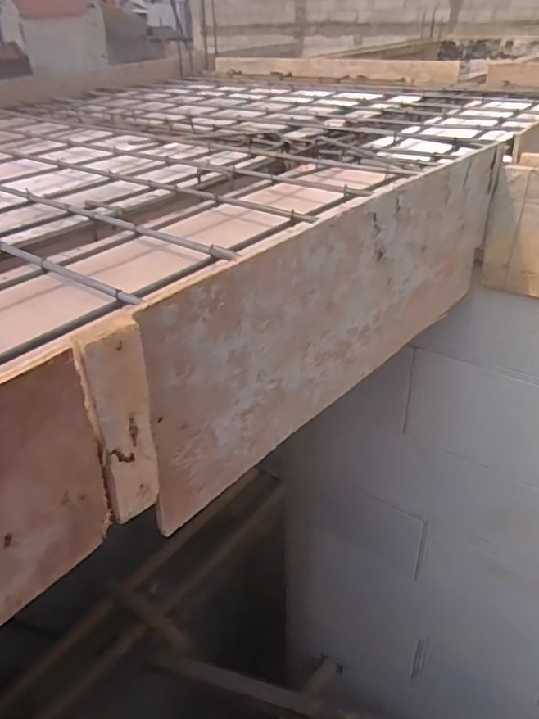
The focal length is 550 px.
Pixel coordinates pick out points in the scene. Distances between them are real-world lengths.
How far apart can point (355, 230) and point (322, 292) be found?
69 mm

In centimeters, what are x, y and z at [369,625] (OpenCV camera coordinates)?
(27.3, 72.3, 149.8)

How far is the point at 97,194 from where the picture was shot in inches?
31.48

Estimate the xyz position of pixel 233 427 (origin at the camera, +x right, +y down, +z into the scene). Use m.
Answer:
(-0.031, 0.057, 0.467)

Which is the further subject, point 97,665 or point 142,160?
point 97,665

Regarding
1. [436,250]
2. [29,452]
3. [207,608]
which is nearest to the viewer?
[29,452]

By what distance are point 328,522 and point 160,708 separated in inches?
31.00

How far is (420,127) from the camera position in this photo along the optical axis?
3.518 feet

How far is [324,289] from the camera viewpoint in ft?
1.666

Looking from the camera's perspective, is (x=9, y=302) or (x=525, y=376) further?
(x=525, y=376)

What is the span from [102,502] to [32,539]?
0.164ft

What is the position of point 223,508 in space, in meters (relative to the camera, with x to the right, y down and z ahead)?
(-0.166, 0.533, 1.975)

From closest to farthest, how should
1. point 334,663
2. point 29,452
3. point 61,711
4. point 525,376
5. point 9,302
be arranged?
1. point 29,452
2. point 9,302
3. point 525,376
4. point 61,711
5. point 334,663

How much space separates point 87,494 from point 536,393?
2.523 feet

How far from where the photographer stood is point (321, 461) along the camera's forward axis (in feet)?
4.514

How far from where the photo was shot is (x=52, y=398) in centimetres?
30.8

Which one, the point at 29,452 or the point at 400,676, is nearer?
the point at 29,452

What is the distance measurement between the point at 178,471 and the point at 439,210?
441mm

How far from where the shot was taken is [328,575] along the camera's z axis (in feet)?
5.066

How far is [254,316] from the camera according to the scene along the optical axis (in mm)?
435

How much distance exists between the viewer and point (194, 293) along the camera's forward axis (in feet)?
1.214

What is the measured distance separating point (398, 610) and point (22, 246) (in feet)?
4.095

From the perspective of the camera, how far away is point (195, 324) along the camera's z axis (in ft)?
1.253
